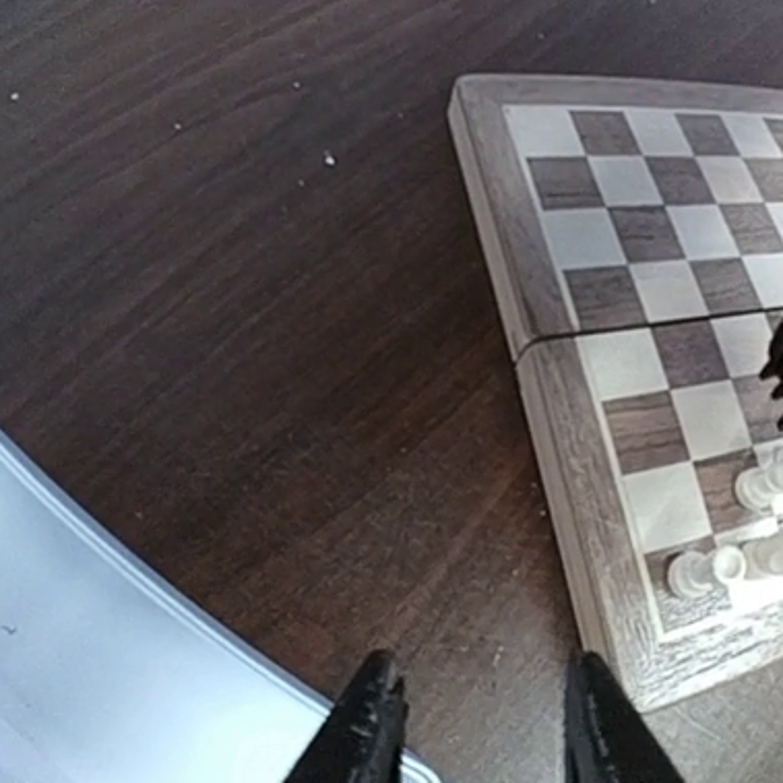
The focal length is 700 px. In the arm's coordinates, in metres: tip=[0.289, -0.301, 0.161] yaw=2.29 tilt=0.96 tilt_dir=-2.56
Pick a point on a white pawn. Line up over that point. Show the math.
White pawn: pixel (697, 571)
Where the gripper would land: (404, 681)
Offset right in the image ≈ 0.096 m
Offset up in the image ≈ 0.035 m
Image right, in the arm's axes = (cos(yaw), sin(yaw)) = (cos(2.29), sin(2.29)) = (-0.659, 0.752)
Image up, in the arm's axes = (-sin(yaw), cos(yaw)) = (-0.752, -0.659)
Move = offset right × image right + offset up × image up = 0.096 × (-0.659, 0.752) + 0.035 × (-0.752, -0.659) = (-0.090, 0.049) m
Goal = tip + move = (0.289, -0.301) + (-0.090, 0.049) = (0.199, -0.252) m
Distance to move = √((-0.090)² + 0.049²) = 0.102 m
Already lined up (within 0.02 m)? 0.102 ≥ 0.02, so no
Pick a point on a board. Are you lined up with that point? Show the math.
Board: pixel (655, 217)
Where the gripper would land: (404, 681)
Offset right in the image ≈ 0.101 m
Offset up in the image ≈ 0.193 m
Image right, in the arm's axes = (cos(yaw), sin(yaw)) = (cos(2.29), sin(2.29)) = (-0.659, 0.752)
Image up, in the arm's axes = (-sin(yaw), cos(yaw)) = (-0.752, -0.659)
Move = offset right × image right + offset up × image up = 0.101 × (-0.659, 0.752) + 0.193 × (-0.752, -0.659) = (-0.212, -0.051) m
Goal = tip + move = (0.289, -0.301) + (-0.212, -0.051) = (0.077, -0.352) m
Distance to move = √((-0.212)² + (-0.051)²) = 0.218 m
Lined up (within 0.02 m)? 0.218 ≥ 0.02, so no
